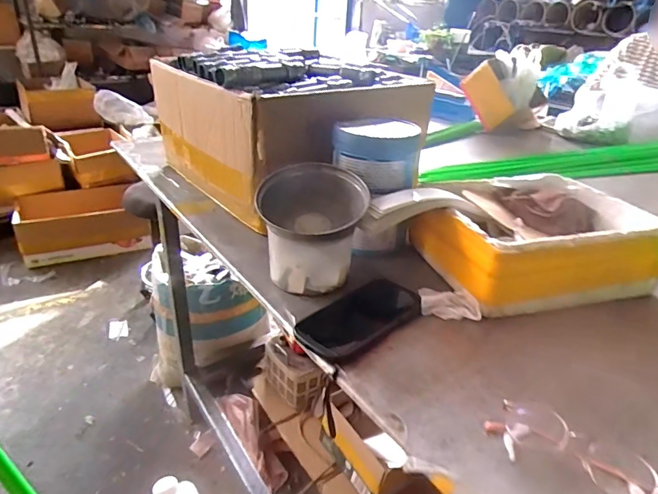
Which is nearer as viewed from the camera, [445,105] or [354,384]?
[354,384]

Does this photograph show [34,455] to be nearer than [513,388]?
No

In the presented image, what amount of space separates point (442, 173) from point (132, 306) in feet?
4.20

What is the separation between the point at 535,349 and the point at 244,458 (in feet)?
2.54

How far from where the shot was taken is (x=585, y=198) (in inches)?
27.63

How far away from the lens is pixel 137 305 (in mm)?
1782

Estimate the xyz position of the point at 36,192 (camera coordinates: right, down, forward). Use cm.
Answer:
(-128.7, -23.9, 199.8)

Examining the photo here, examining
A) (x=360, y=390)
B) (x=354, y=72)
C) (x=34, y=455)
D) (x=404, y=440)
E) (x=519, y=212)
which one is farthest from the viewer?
(x=34, y=455)

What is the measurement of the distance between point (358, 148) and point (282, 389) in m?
0.86

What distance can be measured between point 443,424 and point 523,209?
0.38 meters

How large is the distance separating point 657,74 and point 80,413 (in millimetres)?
2102

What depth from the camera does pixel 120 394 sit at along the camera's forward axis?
1.41m

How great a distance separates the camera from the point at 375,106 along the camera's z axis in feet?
2.69

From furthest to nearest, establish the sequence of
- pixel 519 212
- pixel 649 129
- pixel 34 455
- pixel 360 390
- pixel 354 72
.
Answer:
pixel 649 129 → pixel 34 455 → pixel 354 72 → pixel 519 212 → pixel 360 390

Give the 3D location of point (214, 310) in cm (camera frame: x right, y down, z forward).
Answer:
(-33.1, 18.3, 130.9)

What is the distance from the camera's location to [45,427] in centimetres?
129.8

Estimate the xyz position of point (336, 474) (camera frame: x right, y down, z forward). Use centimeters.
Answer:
(1.8, 53.2, 106.1)

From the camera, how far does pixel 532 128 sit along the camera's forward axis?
4.702ft

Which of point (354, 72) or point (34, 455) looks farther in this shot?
point (34, 455)

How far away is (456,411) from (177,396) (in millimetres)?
1170

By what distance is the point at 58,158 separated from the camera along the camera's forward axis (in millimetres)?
2029

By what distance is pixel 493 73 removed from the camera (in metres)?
1.35

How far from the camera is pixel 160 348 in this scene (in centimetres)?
142.5
